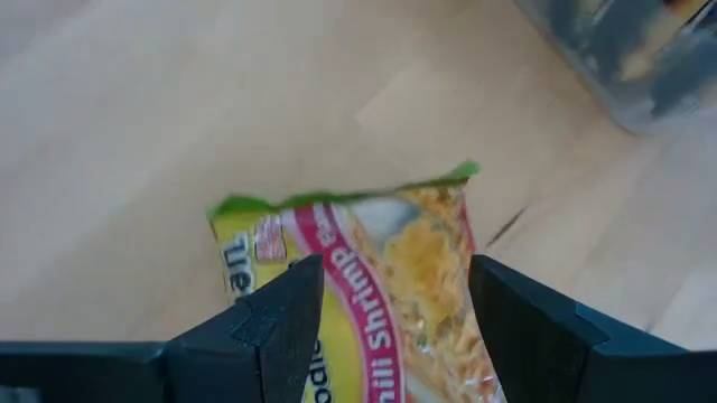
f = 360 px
**Question:** How far forward must the end effector still travel before its fingertips draw even with the yellow-green-red Lime Chili Shrimp packet at (421,242)? (Unit: cm) Digits only.
**Answer:** 3.8

**Question:** Looking at the image, how far left or right of the fingertips is the yellow-green-red Lime Chili Shrimp packet at (421,242)? (Unit: cm) Digits only. Use signs: + is right.
**Answer:** 1.4

